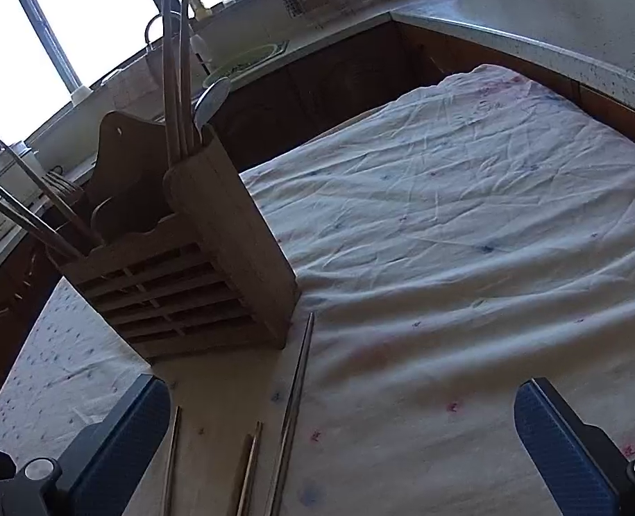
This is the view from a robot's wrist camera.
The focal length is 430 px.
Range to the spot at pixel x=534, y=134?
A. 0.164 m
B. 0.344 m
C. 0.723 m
B
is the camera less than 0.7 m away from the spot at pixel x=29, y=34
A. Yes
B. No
B
